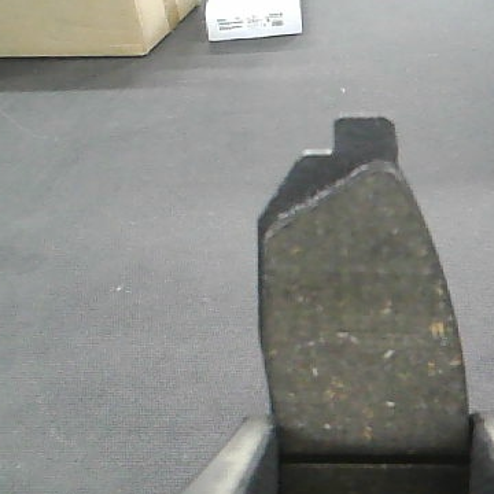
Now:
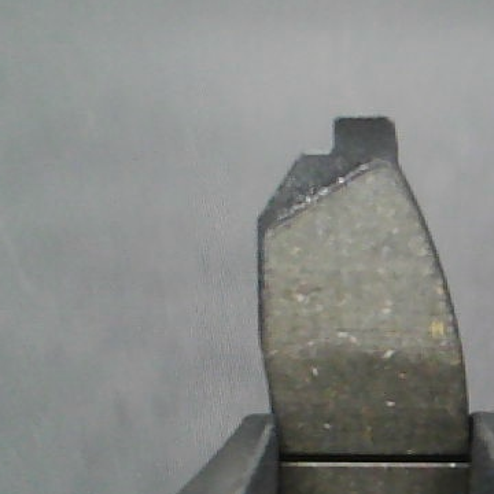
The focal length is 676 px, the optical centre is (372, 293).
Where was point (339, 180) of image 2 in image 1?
moved
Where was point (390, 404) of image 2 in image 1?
moved
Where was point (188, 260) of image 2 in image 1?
[207, 404]
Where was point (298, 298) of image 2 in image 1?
moved
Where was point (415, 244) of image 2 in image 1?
moved
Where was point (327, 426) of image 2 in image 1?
moved
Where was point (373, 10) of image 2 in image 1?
hidden
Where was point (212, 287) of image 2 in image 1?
[228, 427]
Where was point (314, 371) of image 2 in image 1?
moved
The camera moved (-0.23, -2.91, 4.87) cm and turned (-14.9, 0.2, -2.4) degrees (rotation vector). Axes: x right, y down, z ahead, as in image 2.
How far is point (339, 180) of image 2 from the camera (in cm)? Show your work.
In image 1: it moved, so can't triangulate
Depth ≈ 11.4 cm
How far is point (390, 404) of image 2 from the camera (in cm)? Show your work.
In image 1: it moved, so can't triangulate
Depth ≈ 11.5 cm
